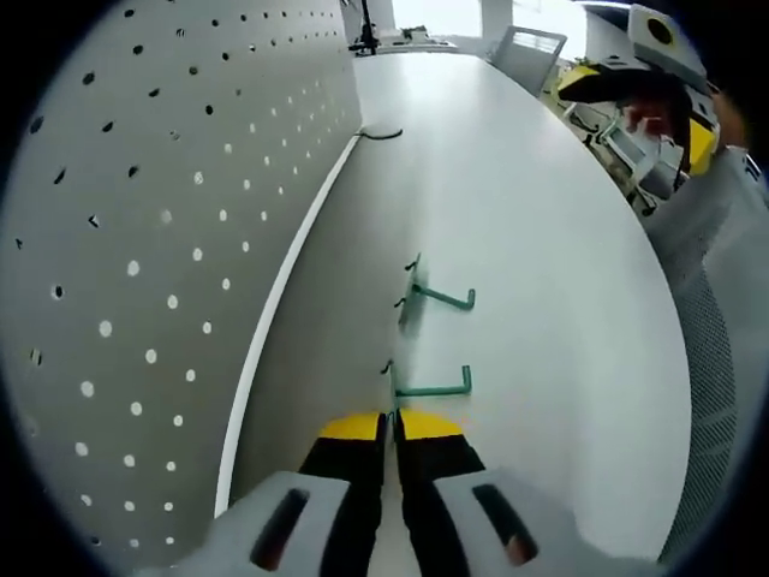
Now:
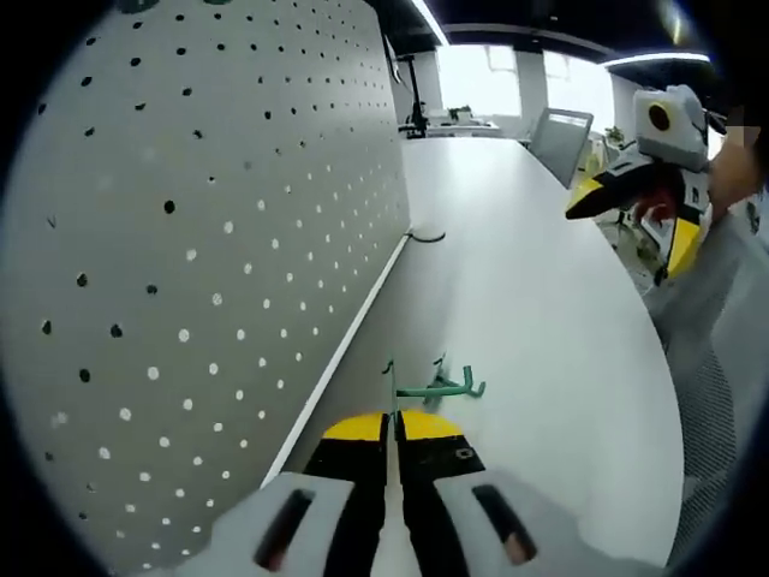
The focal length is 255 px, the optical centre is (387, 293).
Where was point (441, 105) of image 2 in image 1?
[393, 25]
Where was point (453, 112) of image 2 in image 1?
[407, 32]
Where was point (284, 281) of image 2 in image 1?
[195, 186]
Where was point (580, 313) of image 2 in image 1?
[570, 214]
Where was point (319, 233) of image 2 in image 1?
[242, 123]
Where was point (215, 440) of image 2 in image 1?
[146, 423]
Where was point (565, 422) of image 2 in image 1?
[573, 338]
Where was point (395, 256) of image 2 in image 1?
[346, 155]
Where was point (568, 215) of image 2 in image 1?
[559, 99]
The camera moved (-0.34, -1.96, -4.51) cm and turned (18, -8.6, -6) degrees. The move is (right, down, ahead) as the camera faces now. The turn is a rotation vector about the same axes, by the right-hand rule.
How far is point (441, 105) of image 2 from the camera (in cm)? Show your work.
Same point in image 1: (393, 25)
Lens distortion: too large to triangulate
Estimated depth: about 407.2 cm
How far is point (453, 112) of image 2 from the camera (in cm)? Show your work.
Same point in image 1: (407, 32)
Lens distortion: too large to triangulate
Estimated depth: about 302.6 cm
